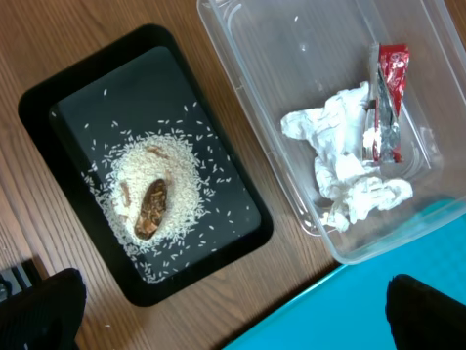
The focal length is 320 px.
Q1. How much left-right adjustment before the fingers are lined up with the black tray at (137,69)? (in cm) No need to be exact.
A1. Roughly 12 centimetres to the left.

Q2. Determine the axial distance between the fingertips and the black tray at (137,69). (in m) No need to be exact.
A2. Close to 0.31 metres.

